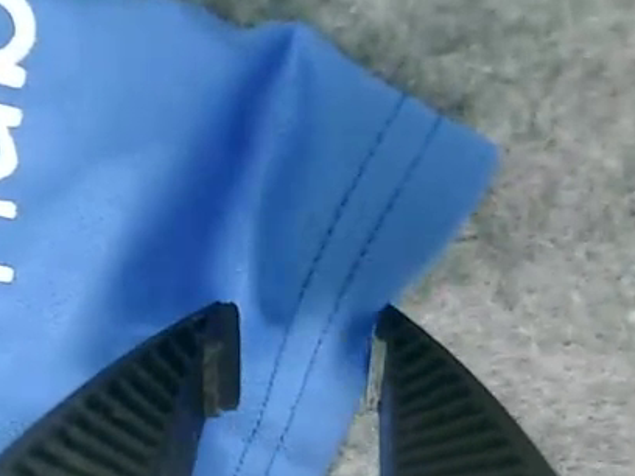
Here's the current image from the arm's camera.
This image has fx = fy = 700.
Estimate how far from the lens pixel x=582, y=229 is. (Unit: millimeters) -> 130 mm
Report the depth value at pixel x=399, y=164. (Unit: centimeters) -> 11.5 cm
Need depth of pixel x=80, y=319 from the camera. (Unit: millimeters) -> 129 mm
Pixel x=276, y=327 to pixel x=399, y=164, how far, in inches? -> 1.6 in
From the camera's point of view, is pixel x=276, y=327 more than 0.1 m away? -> Yep
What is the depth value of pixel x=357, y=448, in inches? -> 6.1 in
